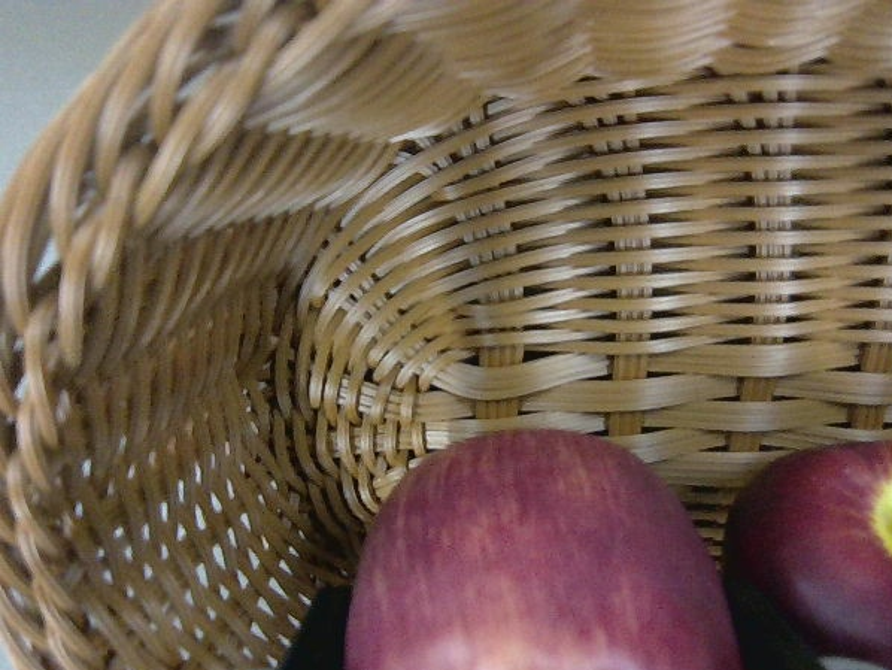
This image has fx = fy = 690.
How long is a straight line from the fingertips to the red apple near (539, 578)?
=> 48 mm.
